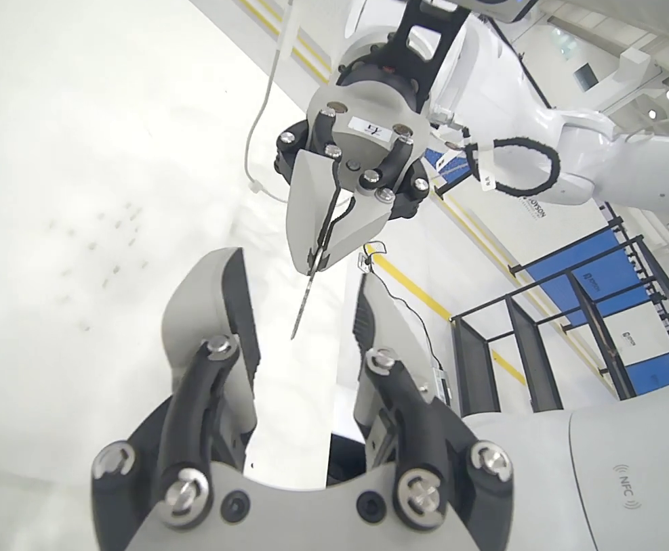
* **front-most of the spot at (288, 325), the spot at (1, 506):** spot at (1, 506)
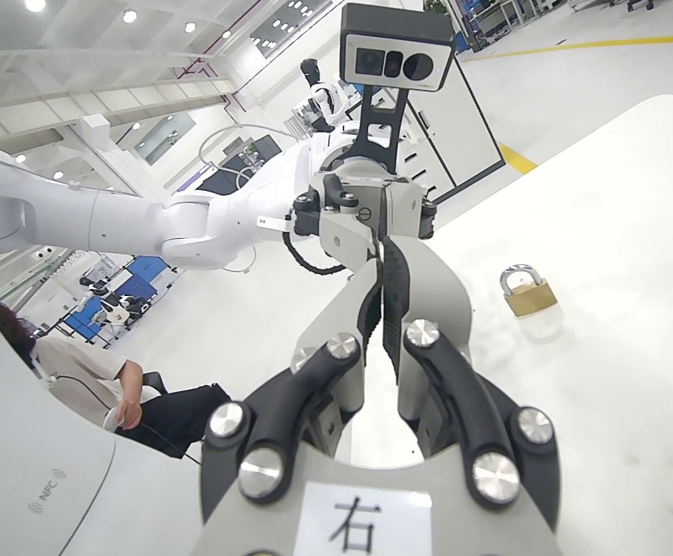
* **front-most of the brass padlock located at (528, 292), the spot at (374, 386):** brass padlock located at (528, 292)
